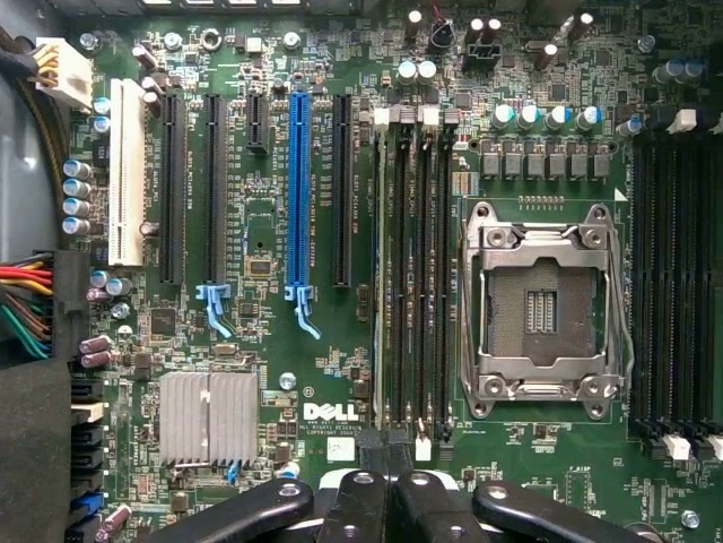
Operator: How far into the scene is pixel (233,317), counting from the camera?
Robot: 22.1 cm
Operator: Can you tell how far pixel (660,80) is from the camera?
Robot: 21.7 cm
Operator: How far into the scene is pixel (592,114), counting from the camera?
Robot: 20.9 cm
